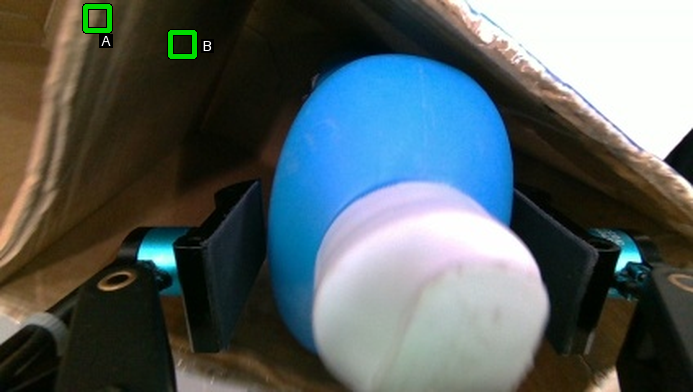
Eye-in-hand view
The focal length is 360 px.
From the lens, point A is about 6.2 cm away.
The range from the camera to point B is 11.6 cm.
